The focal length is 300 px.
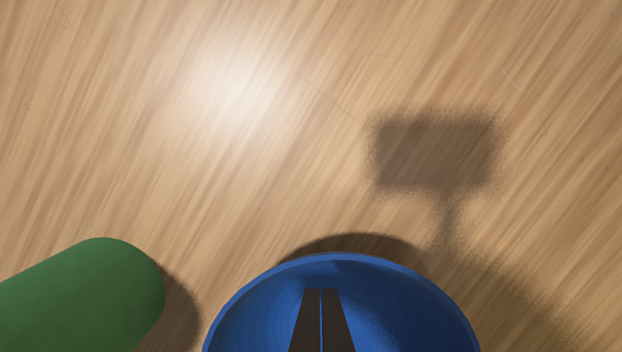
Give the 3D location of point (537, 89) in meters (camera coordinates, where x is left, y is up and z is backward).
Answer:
(-0.131, 0.051, -0.174)

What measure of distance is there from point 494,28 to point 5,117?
0.297 metres

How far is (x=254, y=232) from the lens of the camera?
19.5 centimetres

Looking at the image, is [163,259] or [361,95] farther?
[163,259]

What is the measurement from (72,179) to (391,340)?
0.233 m

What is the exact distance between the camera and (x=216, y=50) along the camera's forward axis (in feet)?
0.573

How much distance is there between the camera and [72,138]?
18.6 cm

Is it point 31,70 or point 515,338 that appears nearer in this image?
point 31,70

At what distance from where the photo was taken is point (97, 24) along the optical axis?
0.570 ft

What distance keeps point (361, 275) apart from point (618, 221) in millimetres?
164

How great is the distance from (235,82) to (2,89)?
0.143 metres

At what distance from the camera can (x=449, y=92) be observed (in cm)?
17.5

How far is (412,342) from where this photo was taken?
7.54 inches

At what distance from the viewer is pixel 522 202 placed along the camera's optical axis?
186 millimetres

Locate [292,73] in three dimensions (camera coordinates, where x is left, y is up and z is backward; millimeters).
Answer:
(11, 60, -176)

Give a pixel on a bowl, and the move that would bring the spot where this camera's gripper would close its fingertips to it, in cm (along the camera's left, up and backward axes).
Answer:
(366, 301), offset (-3.2, -2.9, -6.5)

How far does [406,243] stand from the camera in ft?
0.634

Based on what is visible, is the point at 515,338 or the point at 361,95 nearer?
the point at 361,95
